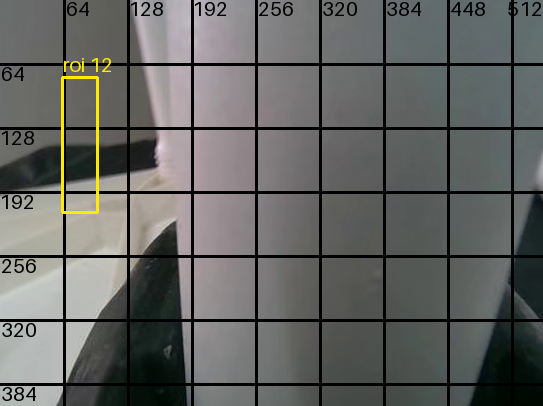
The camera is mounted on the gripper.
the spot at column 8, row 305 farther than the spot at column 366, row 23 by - 273 millimetres.
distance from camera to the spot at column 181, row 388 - 61 millimetres.
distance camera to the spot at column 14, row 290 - 330 millimetres.
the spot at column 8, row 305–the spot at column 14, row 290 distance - 17 millimetres.
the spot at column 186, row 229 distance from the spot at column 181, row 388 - 23 millimetres.
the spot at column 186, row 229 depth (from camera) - 56 millimetres.
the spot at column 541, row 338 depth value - 63 millimetres.
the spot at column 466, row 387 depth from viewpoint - 61 millimetres.
